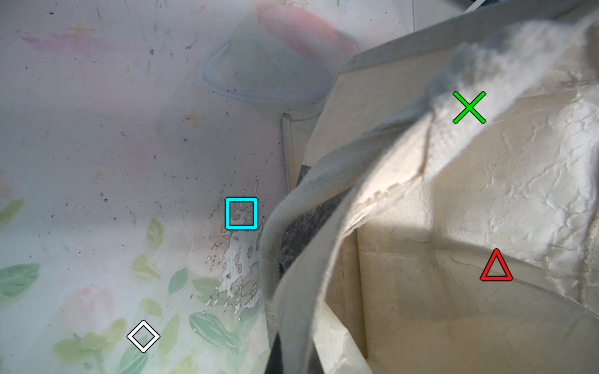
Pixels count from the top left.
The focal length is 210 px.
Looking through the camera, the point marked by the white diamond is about 0.208 m away.
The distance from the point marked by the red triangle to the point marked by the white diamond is 0.383 m.
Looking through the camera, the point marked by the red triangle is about 0.234 m away.
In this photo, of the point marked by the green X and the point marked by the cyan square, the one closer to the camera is the point marked by the green X.
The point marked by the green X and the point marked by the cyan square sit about 0.234 m from each other.
